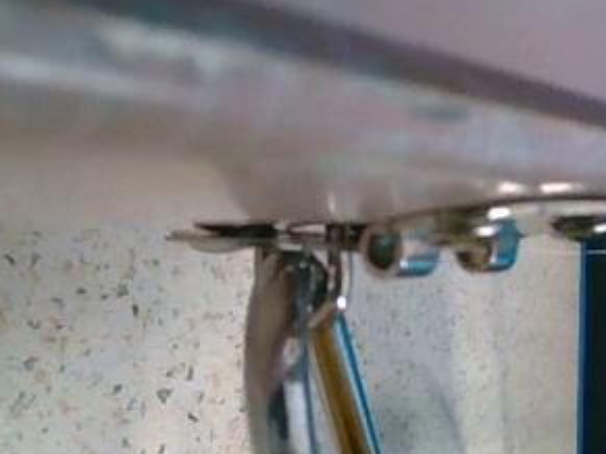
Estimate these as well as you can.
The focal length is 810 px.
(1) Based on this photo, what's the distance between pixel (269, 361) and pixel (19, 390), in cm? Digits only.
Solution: 10.1
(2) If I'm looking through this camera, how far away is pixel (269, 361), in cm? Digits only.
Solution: 6.0
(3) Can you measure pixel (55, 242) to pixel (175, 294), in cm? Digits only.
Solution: 3.6
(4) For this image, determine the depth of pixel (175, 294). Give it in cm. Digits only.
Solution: 18.5
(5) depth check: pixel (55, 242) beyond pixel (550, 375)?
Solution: no
